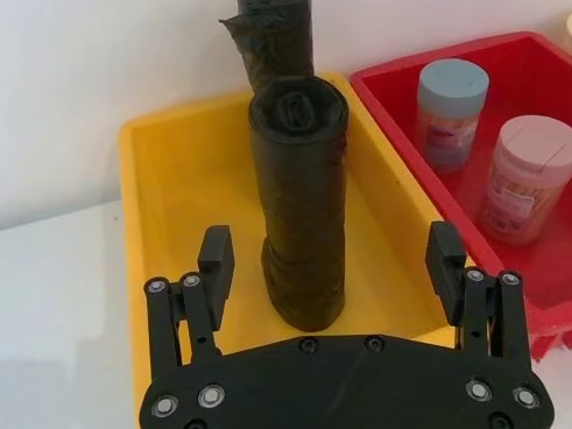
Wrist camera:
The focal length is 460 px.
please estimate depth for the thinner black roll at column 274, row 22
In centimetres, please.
25.9 centimetres.
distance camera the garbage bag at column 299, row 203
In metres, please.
0.203 metres.
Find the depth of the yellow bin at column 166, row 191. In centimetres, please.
39.3 centimetres.
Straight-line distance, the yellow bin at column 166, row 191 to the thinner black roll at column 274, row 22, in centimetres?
18.7 centimetres.
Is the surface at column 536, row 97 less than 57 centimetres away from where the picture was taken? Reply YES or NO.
YES.
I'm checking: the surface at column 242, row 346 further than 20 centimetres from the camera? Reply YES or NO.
YES.
